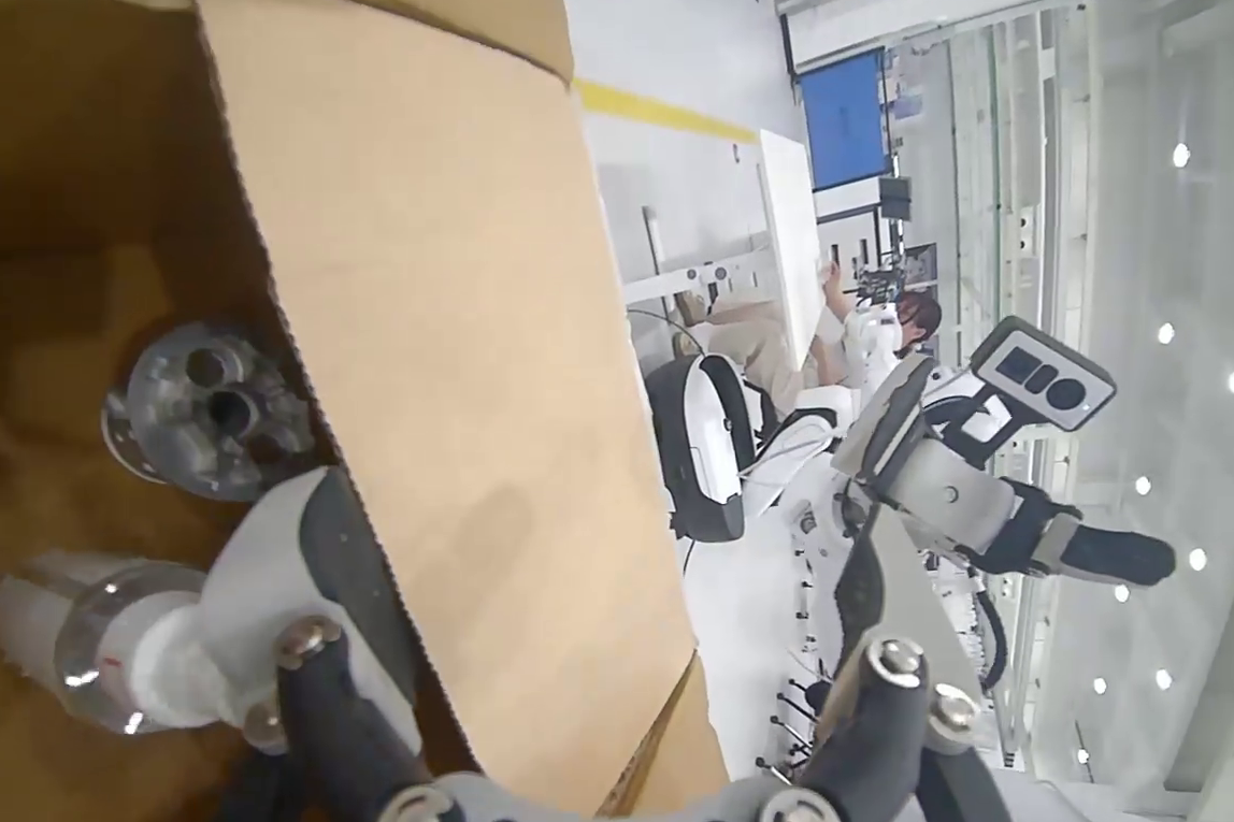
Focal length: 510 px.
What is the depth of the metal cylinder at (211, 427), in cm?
17.6
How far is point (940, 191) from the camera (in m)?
6.342
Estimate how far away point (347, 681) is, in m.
0.071
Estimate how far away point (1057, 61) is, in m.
5.231
